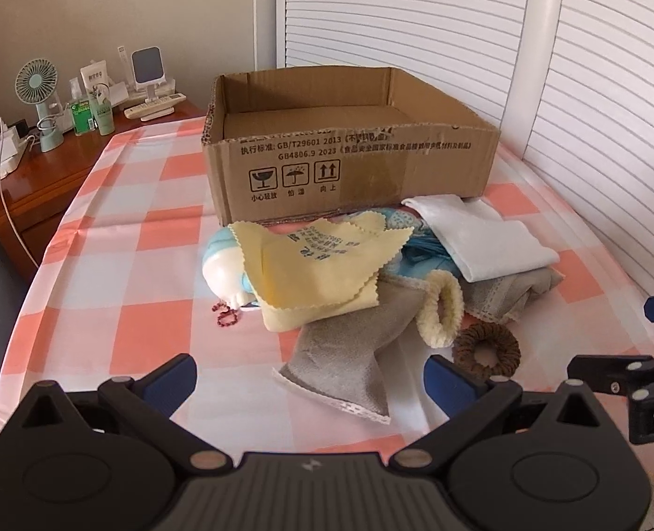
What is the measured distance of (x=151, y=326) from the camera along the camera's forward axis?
20.6 cm

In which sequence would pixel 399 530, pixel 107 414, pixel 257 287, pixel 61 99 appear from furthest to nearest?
1. pixel 61 99
2. pixel 257 287
3. pixel 107 414
4. pixel 399 530

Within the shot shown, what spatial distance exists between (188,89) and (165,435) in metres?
1.040

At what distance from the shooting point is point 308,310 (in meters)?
0.168

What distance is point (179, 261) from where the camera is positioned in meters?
0.249

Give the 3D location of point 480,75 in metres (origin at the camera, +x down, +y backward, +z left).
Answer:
(-0.316, -0.479, -0.259)

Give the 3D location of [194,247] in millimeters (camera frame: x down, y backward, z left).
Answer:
(-15, -261, 104)

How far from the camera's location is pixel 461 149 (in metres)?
0.273

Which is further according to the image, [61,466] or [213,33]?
[213,33]

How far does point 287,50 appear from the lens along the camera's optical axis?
2.890ft

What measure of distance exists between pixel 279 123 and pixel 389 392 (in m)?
0.347

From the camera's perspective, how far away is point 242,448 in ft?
0.511

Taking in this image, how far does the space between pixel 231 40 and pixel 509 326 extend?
1.021 meters

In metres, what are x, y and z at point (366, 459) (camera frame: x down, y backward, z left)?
(0.037, -0.059, -0.008)

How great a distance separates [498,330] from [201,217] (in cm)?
24.8

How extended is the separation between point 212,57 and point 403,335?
3.217 ft

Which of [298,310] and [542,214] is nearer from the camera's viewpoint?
[298,310]

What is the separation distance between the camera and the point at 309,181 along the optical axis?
0.855 ft

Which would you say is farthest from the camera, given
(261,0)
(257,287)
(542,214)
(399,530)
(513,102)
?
(261,0)

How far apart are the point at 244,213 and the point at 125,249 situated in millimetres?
105

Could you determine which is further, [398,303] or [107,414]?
[398,303]

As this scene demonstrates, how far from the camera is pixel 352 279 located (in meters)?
0.180

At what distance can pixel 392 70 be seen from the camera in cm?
44.4
